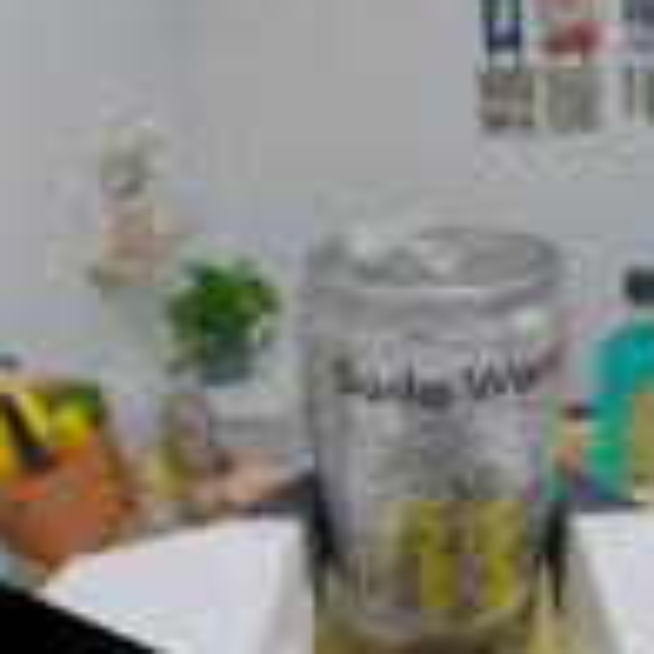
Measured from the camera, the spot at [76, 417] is 64.5 cm away.
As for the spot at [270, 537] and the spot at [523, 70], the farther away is the spot at [523, 70].
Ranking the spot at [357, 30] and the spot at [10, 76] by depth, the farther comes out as the spot at [357, 30].
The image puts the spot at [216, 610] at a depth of 7.8 cm.
